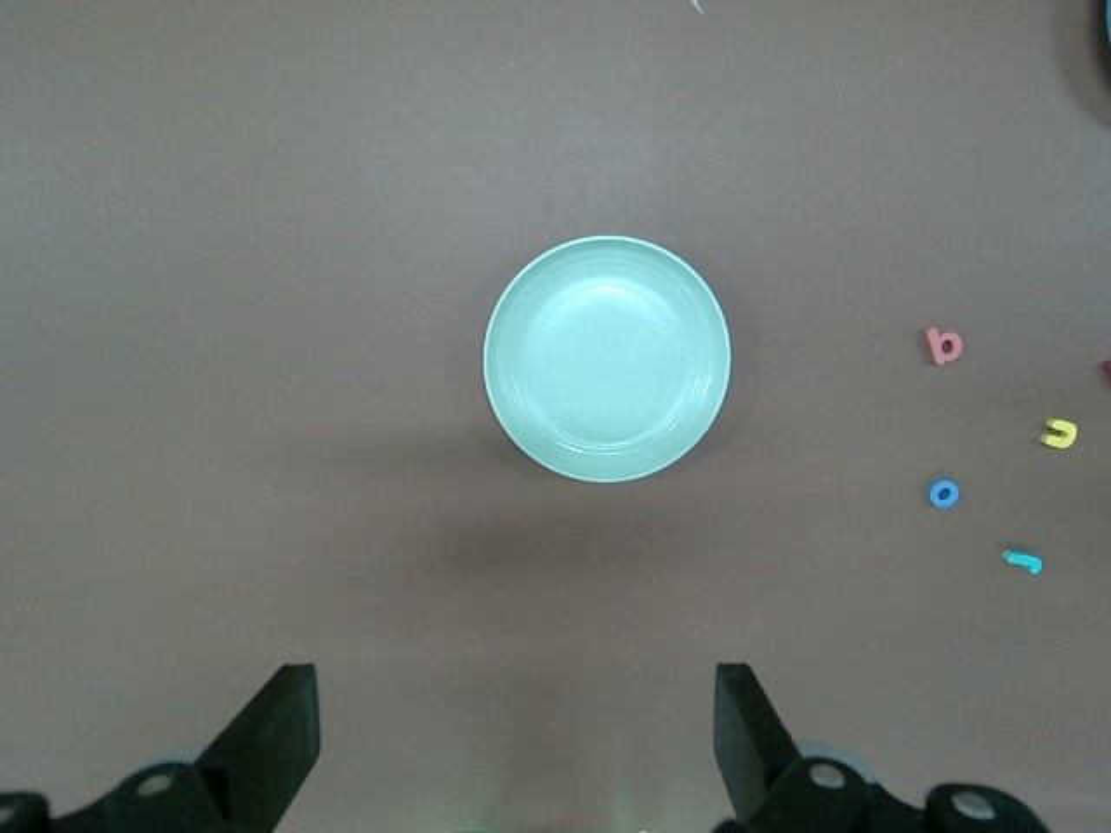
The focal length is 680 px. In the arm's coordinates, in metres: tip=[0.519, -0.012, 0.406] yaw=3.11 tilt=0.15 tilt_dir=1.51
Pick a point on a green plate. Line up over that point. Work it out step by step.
Green plate: at (608, 337)
Going straight down, the gripper lands at: (549, 384)
Gap right in the image ≈ 0.049 m
Gap up in the image ≈ 0.038 m
Image right, in the arm's axes = (cos(yaw), sin(yaw)) = (cos(3.11), sin(3.11)) = (-1.000, 0.032)
Image up, in the arm's axes = (-sin(yaw), cos(yaw)) = (-0.032, -1.000)
Move = gap right · image right + gap up · image up = 0.049 · (-1.000, 0.032) + 0.038 · (-0.032, -1.000) = (-0.050, -0.036) m
Goal = tip + move = (0.519, -0.012) + (-0.050, -0.036) = (0.469, -0.048) m
Distance to move = √((-0.050)² + (-0.036)²) = 0.062 m
Lined up to begin with (within 0.02 m)? 0.062 ≥ 0.02, so no
